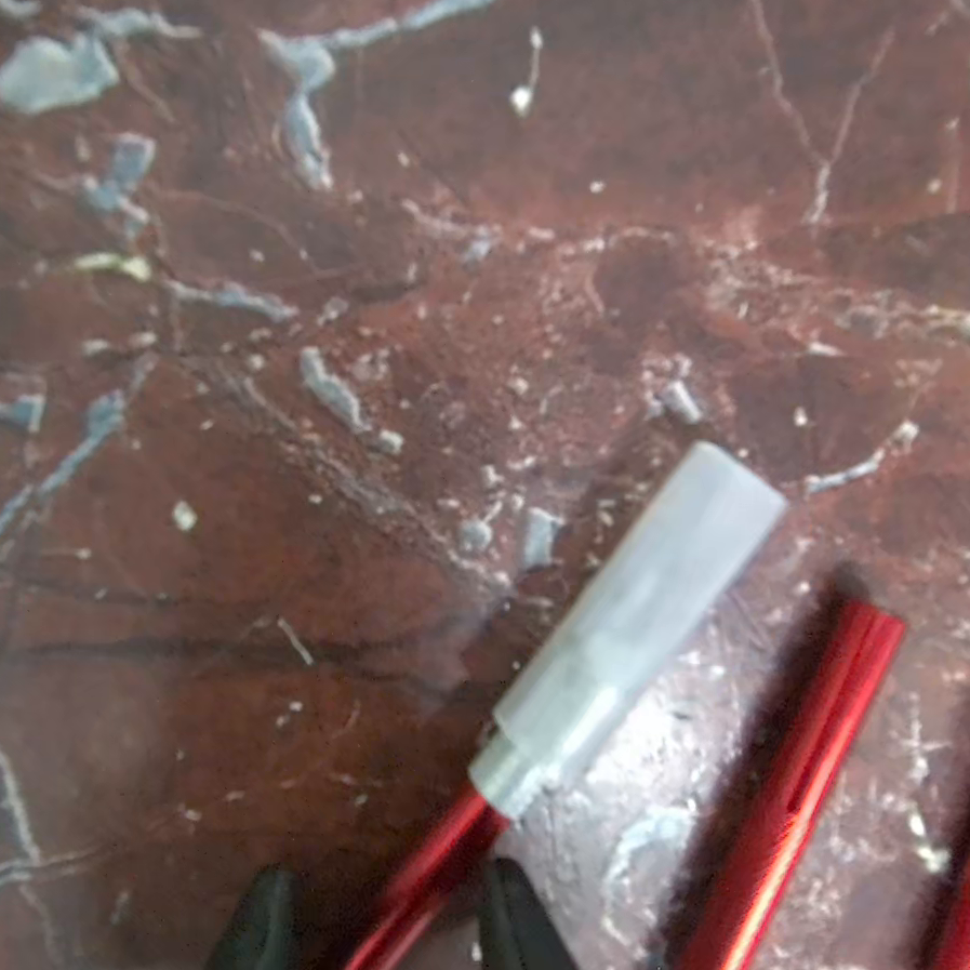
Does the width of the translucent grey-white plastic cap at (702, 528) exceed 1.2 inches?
No.
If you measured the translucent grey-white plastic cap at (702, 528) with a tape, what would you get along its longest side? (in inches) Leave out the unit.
2.0
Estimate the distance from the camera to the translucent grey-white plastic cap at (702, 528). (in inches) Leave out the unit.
3.6
